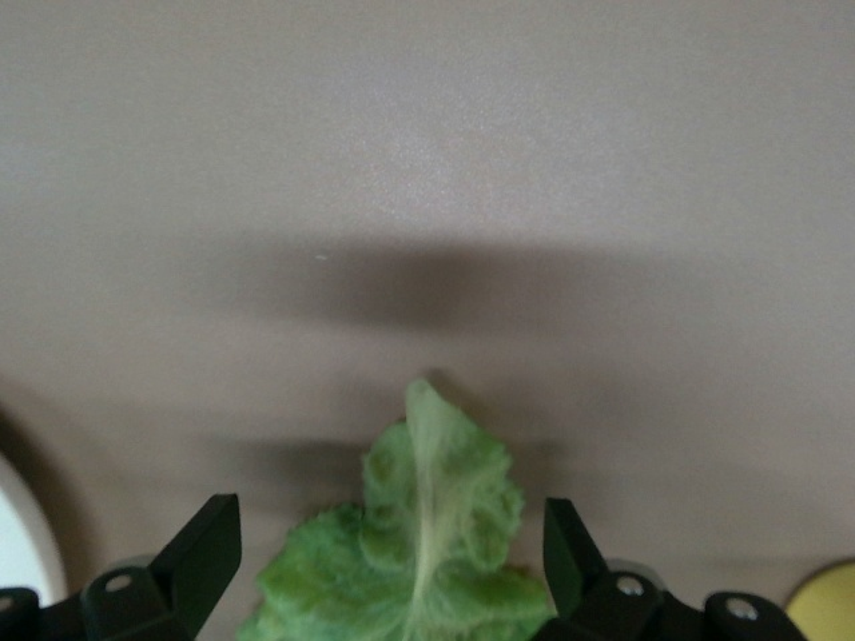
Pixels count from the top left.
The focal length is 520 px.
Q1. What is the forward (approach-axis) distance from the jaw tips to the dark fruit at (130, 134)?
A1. I can't find the dark fruit in this picture.

